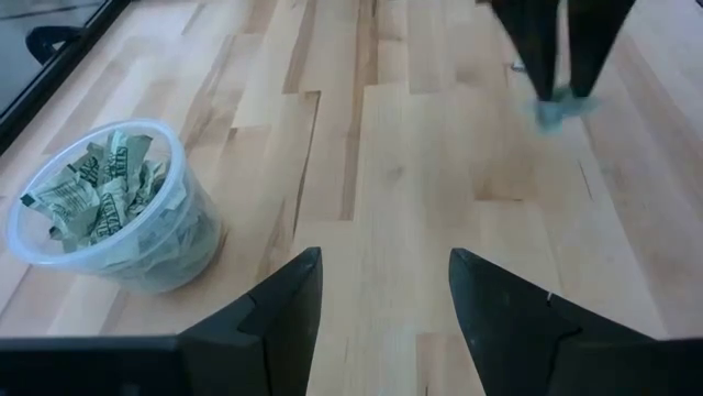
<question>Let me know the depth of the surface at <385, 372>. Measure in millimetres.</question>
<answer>about 201 mm</answer>
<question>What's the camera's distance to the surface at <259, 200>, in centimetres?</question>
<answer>about 28.9 cm</answer>
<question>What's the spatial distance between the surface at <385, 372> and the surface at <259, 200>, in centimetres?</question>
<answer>about 16.1 cm</answer>
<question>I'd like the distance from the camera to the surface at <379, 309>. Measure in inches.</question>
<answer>about 8.7 in</answer>
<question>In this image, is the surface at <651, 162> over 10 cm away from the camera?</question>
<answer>yes</answer>
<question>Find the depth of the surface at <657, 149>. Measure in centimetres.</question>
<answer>about 25.2 cm</answer>
